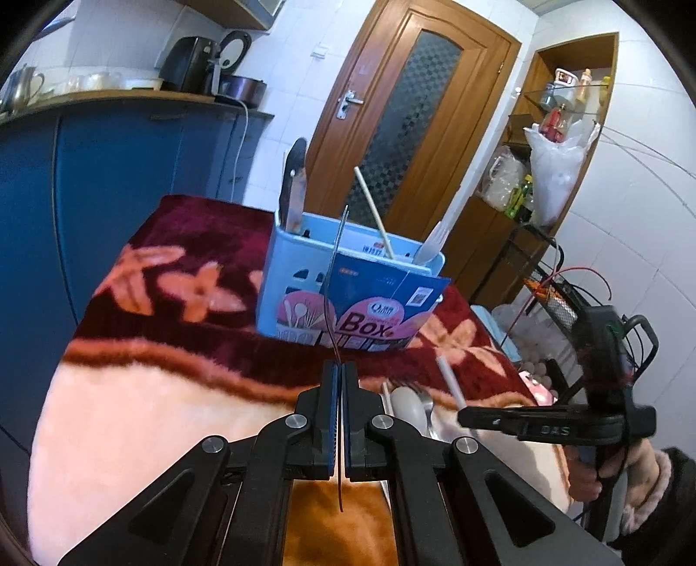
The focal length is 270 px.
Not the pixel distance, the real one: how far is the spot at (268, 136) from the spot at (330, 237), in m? 1.386 meters
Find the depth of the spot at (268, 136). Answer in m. 1.283 meters
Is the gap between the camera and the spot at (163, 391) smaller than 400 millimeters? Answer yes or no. yes
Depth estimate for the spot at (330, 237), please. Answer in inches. 10.5 inches
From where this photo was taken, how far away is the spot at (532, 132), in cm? 52.9 centimeters
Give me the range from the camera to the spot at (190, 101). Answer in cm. 53.8 centimeters
